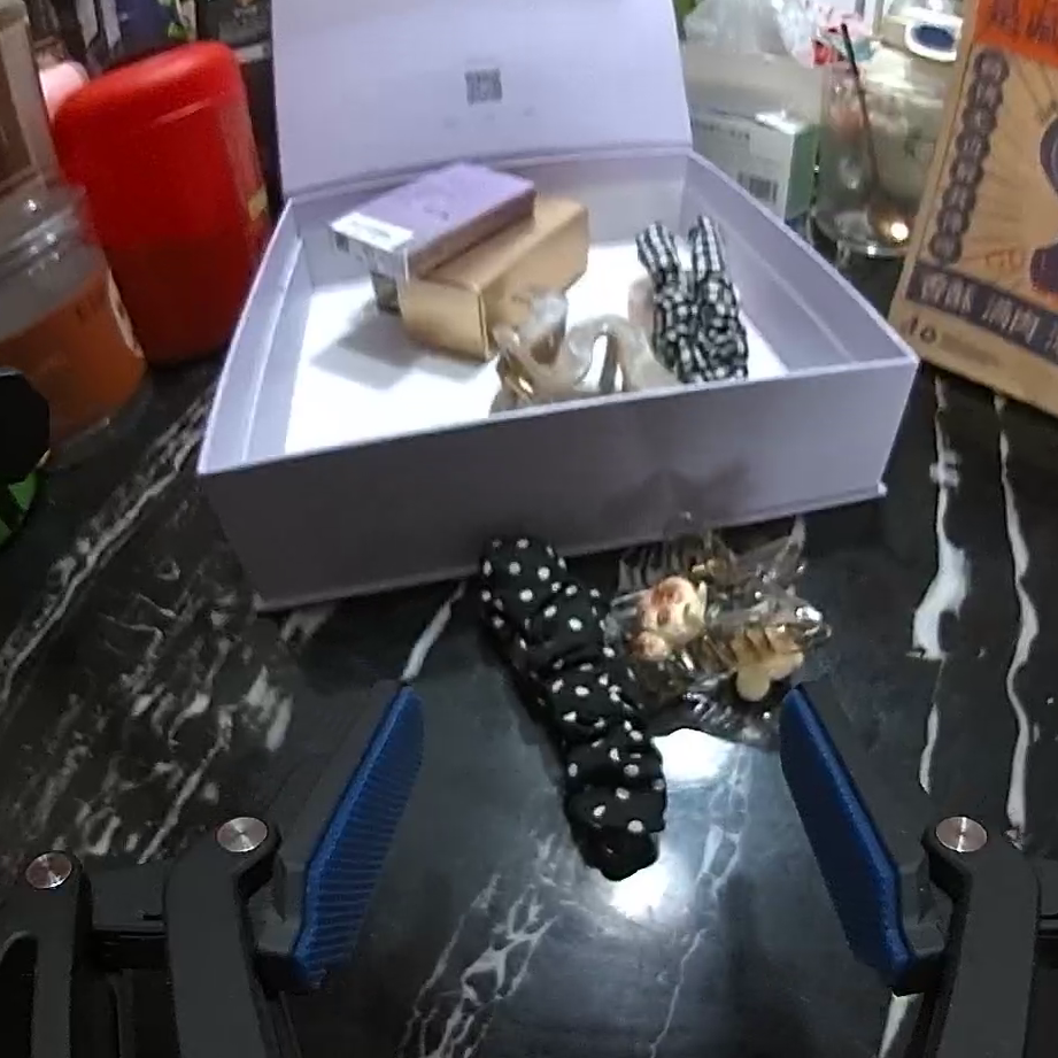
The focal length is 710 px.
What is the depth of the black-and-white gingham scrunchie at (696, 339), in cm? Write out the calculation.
Real size ~ 3.3 cm
Edge pixels: (653, 307), (735, 294)
Size in pixels = sqrt((735 - 653)**2 + (307 - 294)**2) = 83 px
Distance = focal length * real size / size in pixels = 710 * 3.3 / 83 = 28.2 cm
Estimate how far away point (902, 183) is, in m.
0.399
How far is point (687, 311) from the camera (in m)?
0.262
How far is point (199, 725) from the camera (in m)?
0.180
